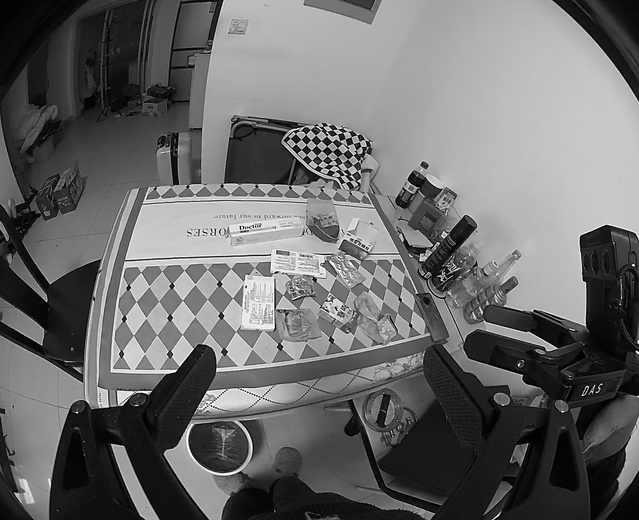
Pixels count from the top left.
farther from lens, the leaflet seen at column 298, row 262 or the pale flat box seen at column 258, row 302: leaflet
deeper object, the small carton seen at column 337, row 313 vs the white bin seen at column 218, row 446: white bin
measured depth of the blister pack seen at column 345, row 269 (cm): 69.2
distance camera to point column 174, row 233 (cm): 60.5
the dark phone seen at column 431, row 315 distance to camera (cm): 67.8
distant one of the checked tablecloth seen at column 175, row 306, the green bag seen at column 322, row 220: green bag
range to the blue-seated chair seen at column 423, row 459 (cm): 52.2
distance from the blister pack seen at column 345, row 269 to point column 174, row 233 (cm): 49.1
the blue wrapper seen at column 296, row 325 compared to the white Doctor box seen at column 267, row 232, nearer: blue wrapper
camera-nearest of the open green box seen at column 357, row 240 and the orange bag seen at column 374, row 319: orange bag
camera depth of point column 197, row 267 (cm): 56.5
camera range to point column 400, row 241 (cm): 85.8
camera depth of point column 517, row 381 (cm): 55.2
